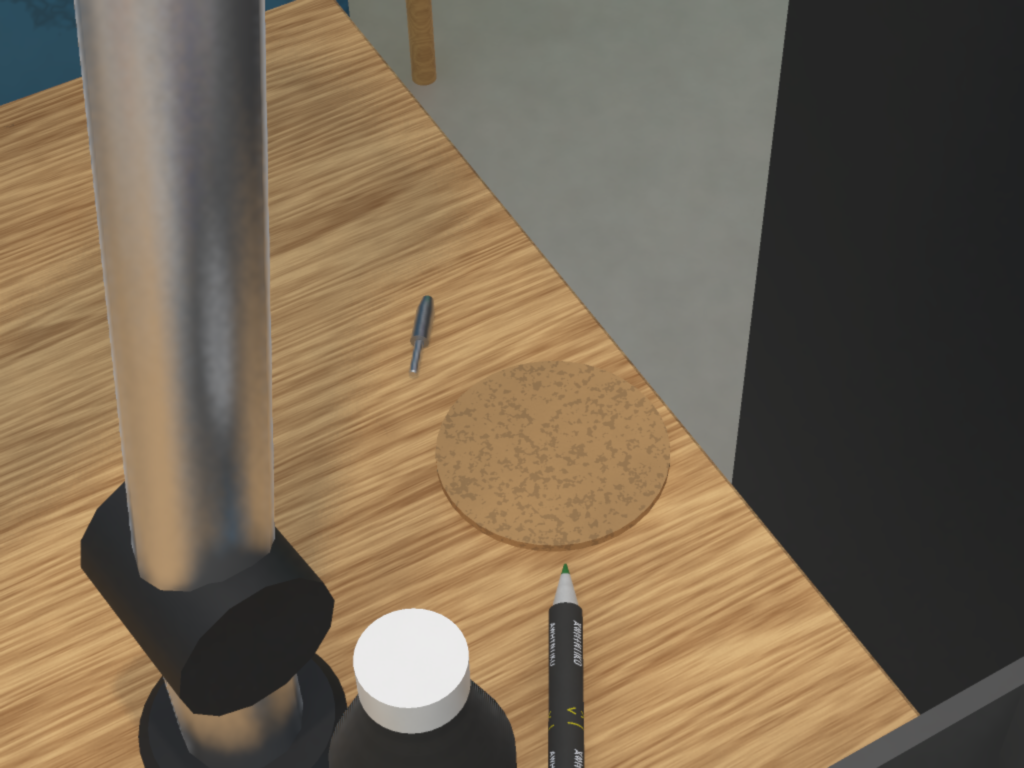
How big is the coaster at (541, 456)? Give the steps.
Actual span ≈ 9.2 cm
Edge pixels: (436, 456), (669, 456)
Span in pixels = 669 − 436 = 233 px
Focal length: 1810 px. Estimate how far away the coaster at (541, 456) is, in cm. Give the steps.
Distance = focal length × actual span / span in pixels = 1810 × 9.2 / 233 = 71.5 cm
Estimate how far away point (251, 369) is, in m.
0.467
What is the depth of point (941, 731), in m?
0.505
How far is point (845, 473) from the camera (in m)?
1.330
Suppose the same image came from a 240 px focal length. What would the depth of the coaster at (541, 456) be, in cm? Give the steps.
Distance = focal length × actual span / span in pixels = 240 × 9.2 / 233 = 9.5 cm
